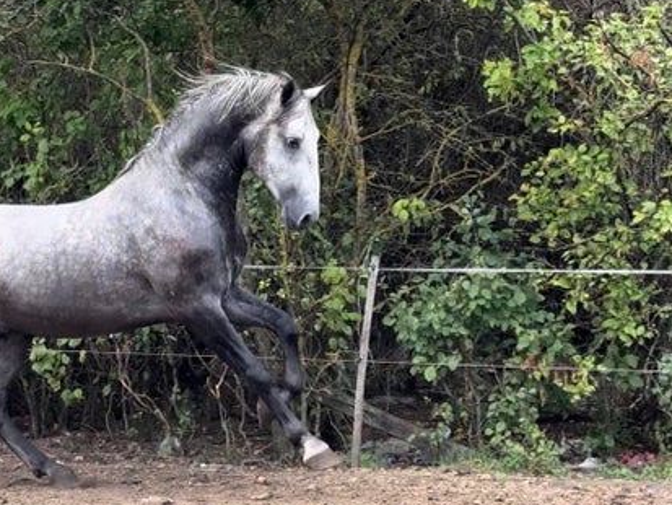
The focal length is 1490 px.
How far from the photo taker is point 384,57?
28.2 ft

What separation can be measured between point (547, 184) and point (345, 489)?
2211 mm

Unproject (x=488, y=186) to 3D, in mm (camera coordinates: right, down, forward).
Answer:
(890, -385, 8767)

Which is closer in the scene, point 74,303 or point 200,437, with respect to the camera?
point 74,303

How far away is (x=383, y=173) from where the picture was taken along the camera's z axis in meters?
8.58

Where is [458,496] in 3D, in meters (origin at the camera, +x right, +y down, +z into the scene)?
(0.56, 1.12, 6.90)

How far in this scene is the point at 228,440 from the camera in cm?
871

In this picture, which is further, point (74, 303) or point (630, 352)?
point (630, 352)

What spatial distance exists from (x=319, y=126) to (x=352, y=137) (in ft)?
0.63

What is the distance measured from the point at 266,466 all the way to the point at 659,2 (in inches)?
132

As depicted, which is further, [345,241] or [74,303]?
[345,241]

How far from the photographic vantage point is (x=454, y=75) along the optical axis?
8.59m

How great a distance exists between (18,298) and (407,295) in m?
2.41

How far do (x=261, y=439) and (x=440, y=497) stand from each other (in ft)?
7.31

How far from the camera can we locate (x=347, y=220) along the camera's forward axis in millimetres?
8506

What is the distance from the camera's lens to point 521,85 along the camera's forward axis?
8.06 meters

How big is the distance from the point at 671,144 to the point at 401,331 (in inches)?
71.0

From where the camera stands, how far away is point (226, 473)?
7.91 meters

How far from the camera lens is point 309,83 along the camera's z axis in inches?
338

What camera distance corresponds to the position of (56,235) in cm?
705

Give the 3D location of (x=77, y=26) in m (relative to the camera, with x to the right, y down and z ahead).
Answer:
(-1.48, -1.29, 8.47)
